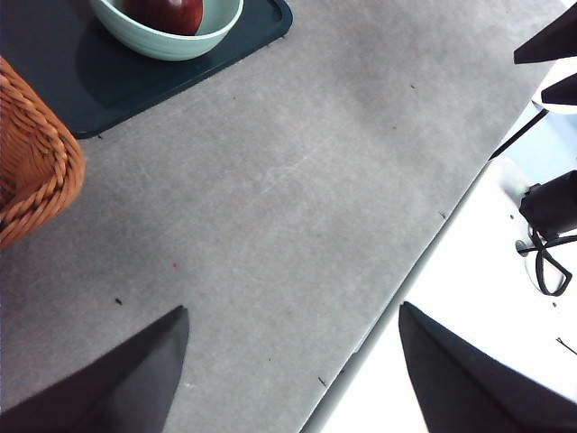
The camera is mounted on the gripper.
**In a left-right mirrored copy of this photo, which side shows the brown woven basket at (41,155), left or right?**
right

**Someone facing the camera is told to glance toward the brown woven basket at (41,155). With 12 o'clock straight ahead, should they glance nearer 3 o'clock or 9 o'clock?**
3 o'clock

